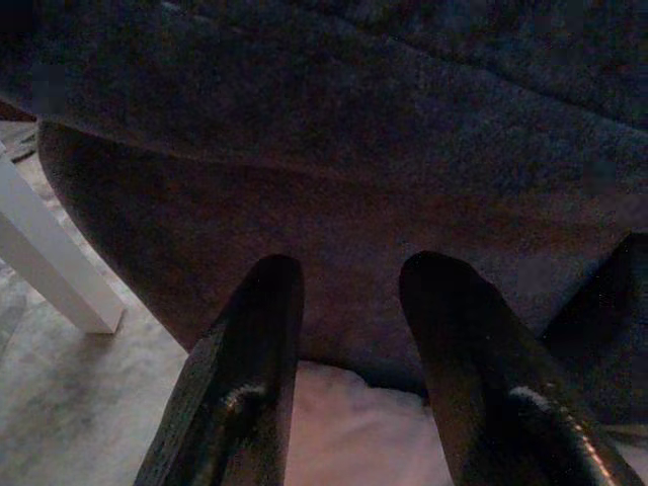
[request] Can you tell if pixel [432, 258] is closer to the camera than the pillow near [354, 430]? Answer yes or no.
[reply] Yes
